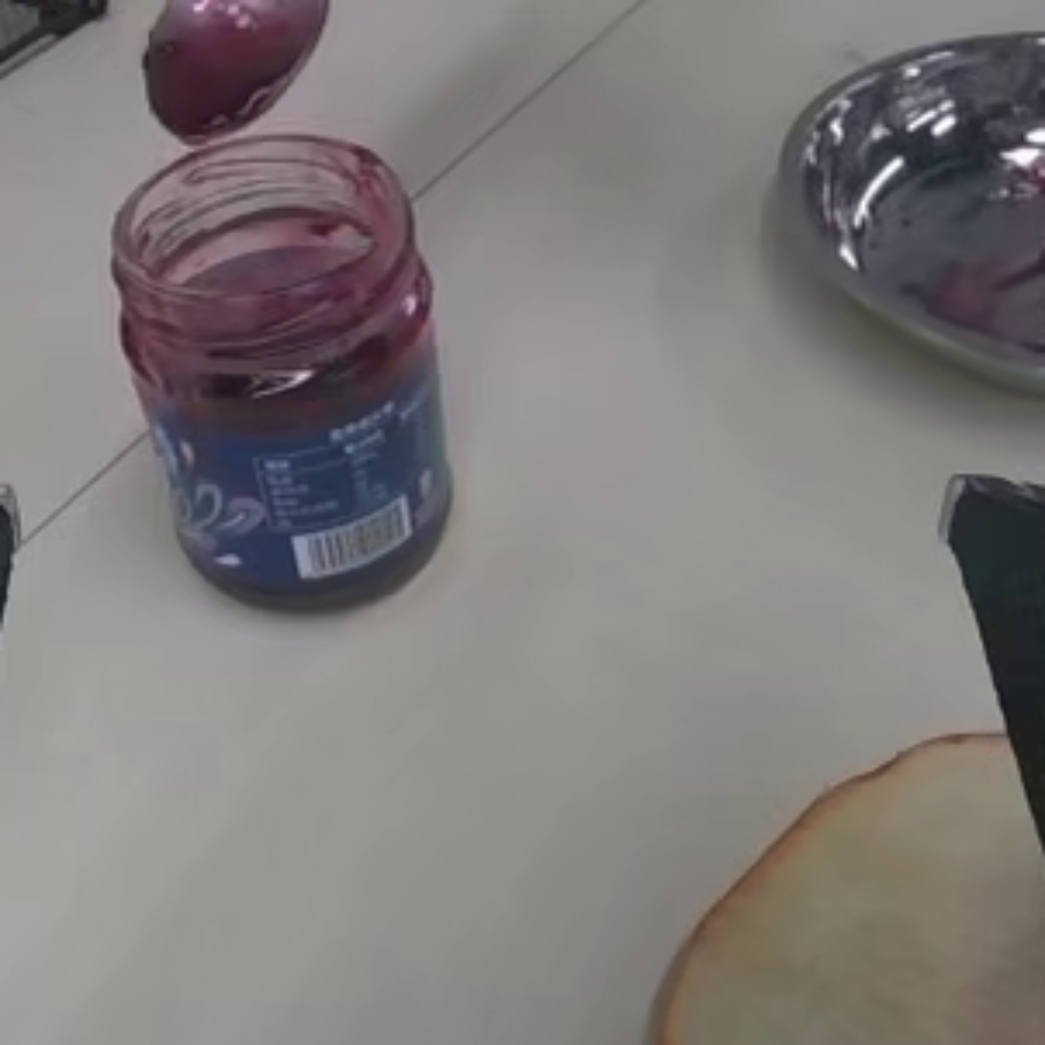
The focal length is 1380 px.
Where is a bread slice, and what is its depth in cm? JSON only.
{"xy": [894, 1043], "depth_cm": 18.6}
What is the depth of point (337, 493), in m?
0.245
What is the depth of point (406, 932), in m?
0.219
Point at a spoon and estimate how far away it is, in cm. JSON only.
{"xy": [240, 22], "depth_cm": 22.2}
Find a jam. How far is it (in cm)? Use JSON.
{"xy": [278, 295], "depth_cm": 22.1}
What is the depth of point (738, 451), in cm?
29.0
